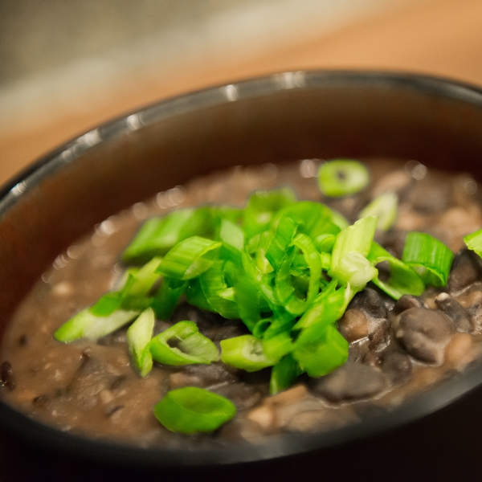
Prompt: Judging by the image, how wide do you think the scallion garnish at (194, 410) is (inches)? Number only.
Response: 0.3

Prompt: Looking at this picture, how long is the black bean at (349, 382) (inches)? Number only.
Response: 0.5

Prompt: The chopped green onion at (168, 232) — real length (inches)? Number only.
Response: 0.9

Prompt: What's the end-to-end length of the scallion garnish at (194, 410) (inches)? Number only.
Response: 0.5

Prompt: I want to know how far the scallion garnish at (194, 410) is from the camera. Measure in inches. Number only.
Response: 6.2

